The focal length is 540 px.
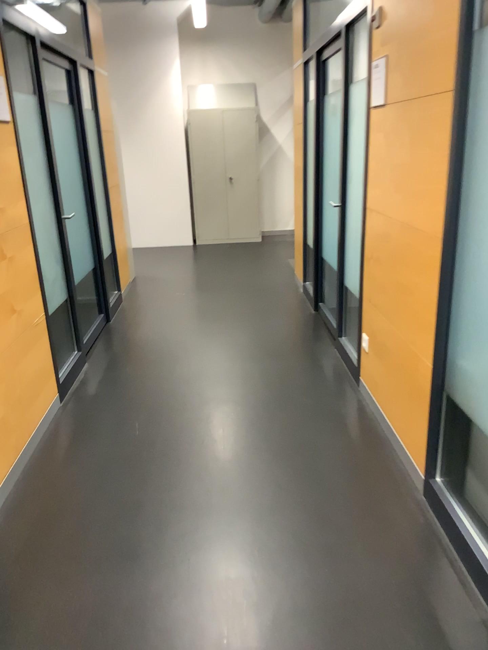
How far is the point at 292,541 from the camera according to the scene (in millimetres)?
2045

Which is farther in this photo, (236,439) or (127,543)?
(236,439)

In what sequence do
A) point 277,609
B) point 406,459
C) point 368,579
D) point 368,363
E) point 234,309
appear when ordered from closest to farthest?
point 277,609
point 368,579
point 406,459
point 368,363
point 234,309

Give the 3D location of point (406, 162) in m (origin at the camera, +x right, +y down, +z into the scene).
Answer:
(0.68, -0.64, 2.22)

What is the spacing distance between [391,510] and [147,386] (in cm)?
175

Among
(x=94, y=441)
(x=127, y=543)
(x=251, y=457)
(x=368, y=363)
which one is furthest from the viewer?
(x=368, y=363)

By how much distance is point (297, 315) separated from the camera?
4641mm

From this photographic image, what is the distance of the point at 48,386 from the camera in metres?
2.87

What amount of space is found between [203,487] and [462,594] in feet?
3.59

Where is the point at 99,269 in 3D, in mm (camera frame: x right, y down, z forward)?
(-1202, -408, 4500)

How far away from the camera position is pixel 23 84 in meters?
2.73

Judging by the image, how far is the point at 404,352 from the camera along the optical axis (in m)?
2.42

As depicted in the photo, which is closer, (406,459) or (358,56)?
(406,459)

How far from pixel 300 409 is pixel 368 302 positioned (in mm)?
712

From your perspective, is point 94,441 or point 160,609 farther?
point 94,441

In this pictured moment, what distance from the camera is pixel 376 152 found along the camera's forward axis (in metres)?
2.65

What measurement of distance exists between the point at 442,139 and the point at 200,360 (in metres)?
2.29

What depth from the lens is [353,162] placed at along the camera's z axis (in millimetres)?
3307

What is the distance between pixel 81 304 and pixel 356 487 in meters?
2.46

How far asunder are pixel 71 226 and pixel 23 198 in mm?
919

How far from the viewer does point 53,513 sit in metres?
2.24

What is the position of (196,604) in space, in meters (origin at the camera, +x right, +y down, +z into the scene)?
(-0.16, 0.94, 1.77)

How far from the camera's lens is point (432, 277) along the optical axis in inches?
81.1
